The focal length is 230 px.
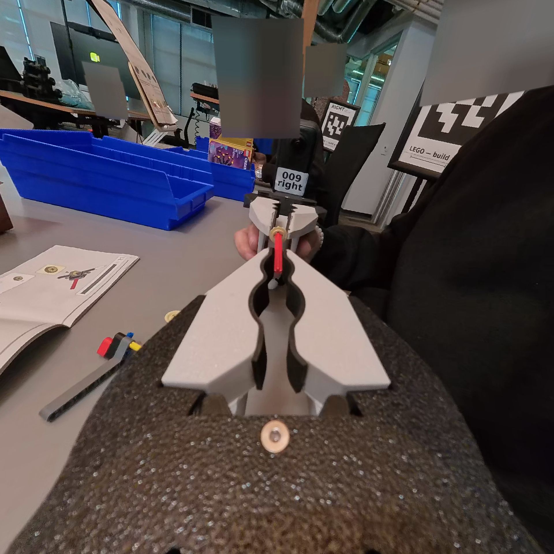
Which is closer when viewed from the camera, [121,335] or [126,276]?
[121,335]

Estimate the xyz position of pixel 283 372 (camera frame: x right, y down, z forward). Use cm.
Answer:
(0.6, 9.0, 22.0)

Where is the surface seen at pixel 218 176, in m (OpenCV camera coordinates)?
(-0.183, -0.316, 0.733)

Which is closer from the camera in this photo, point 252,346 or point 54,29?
point 252,346

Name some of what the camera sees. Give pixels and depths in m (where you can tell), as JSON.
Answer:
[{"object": "long grey beam", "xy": [81, 392], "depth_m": 0.167}, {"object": "open instruction booklet", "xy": [60, 287], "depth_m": 0.249}, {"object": "red axle", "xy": [278, 253], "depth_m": 0.135}, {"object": "tan gear", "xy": [172, 315]}]

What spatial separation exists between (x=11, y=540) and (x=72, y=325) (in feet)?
0.478

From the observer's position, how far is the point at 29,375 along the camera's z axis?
17.2 cm

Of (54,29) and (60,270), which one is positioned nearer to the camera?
(60,270)

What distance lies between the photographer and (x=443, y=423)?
56mm

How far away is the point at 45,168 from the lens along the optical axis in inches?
14.59

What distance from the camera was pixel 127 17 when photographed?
4.513m

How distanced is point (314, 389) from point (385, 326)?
0.034 m

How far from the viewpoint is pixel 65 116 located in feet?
8.313

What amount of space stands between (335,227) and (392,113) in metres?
3.972

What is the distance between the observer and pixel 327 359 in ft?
0.232

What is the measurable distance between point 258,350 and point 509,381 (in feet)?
0.704

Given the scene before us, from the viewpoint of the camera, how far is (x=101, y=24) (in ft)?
13.591

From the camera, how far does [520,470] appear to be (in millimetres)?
166
